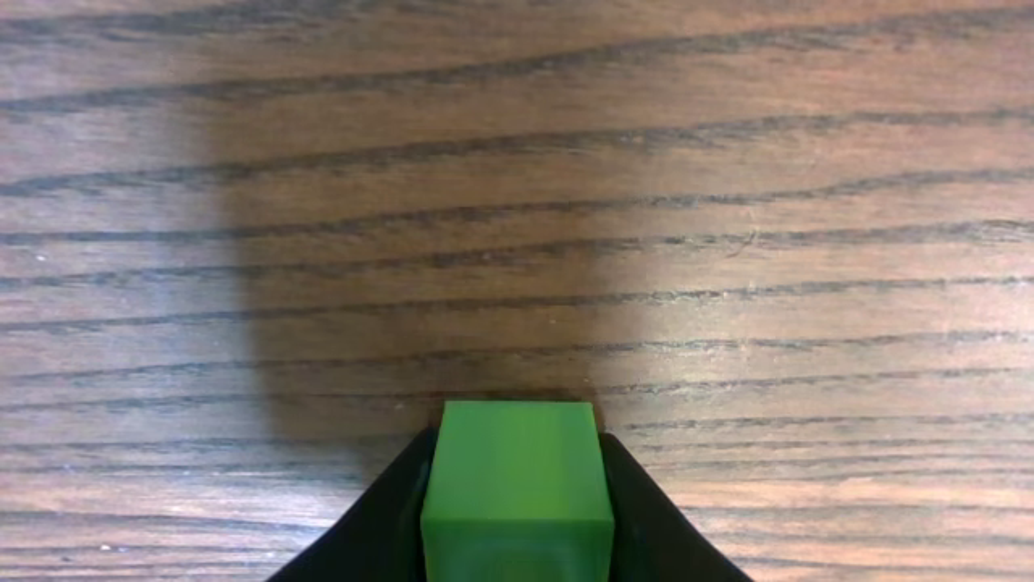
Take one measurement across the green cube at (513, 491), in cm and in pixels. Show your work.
Real span: about 2.6 cm
Edges: (428, 491), (606, 491)
Apparent span = 606 - 428 = 178 px
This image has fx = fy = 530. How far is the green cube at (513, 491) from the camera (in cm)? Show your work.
Distance = focal length * real span / apparent span = 530 * 2.6 / 178 = 7.7 cm
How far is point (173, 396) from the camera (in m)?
0.095
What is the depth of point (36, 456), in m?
0.099
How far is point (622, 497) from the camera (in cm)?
7.1
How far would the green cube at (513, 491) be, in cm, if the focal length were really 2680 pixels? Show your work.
Distance = focal length * real span / apparent span = 2680 * 2.6 / 178 = 39.1 cm
